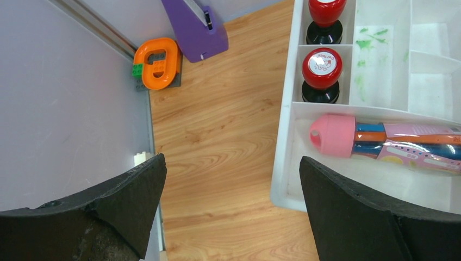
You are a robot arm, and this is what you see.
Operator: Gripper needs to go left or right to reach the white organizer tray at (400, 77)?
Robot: Right
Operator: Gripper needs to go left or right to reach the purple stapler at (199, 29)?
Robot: Left
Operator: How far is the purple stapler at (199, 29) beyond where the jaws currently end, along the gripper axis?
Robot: 40.2 cm
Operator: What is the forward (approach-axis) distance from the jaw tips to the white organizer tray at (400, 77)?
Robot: 11.1 cm
